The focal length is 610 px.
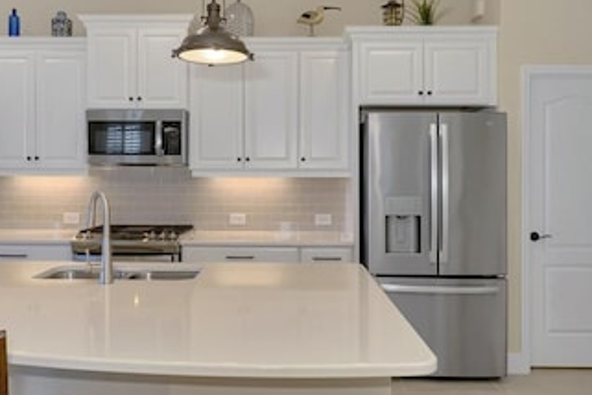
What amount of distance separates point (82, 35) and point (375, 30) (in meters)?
2.41

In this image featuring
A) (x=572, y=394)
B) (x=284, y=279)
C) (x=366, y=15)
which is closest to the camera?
(x=284, y=279)

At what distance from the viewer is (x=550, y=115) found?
14.4 ft

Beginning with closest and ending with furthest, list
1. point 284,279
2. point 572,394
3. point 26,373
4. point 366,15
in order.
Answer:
point 26,373, point 284,279, point 572,394, point 366,15

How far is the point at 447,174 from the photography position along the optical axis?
13.7 ft

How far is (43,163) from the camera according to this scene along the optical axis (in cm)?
464

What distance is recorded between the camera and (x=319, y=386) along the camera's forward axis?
1.95m

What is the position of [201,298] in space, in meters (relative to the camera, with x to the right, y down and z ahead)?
(-0.35, 0.37, 2.25)

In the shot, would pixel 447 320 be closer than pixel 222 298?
No

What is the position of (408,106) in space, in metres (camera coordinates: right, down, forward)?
(0.82, -0.67, 4.42)

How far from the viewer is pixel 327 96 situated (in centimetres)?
455

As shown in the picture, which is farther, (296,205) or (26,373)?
(296,205)

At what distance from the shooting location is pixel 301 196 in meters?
4.92

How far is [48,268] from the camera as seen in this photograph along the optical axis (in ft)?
9.36

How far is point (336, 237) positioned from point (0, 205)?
2.77 m

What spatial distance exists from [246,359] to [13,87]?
3900 mm

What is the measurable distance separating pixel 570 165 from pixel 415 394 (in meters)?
1.98

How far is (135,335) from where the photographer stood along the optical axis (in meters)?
1.72

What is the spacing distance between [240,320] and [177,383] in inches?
11.3

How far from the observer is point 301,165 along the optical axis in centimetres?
457

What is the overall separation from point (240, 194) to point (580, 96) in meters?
2.65

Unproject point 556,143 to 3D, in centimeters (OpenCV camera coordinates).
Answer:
(187, -40, 441)

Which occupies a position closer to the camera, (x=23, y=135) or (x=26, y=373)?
(x=26, y=373)
